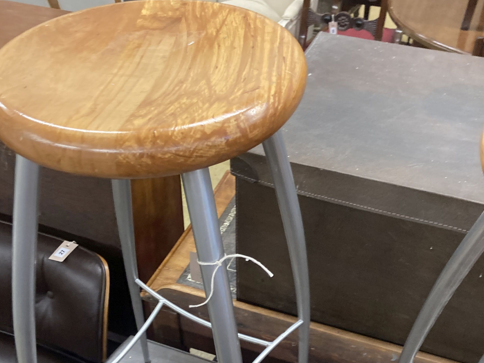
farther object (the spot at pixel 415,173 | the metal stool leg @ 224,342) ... the spot at pixel 415,173
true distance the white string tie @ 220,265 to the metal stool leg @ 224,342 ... 11 cm
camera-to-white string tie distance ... 83 cm
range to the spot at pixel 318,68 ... 143 cm
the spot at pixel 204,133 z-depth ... 75 cm
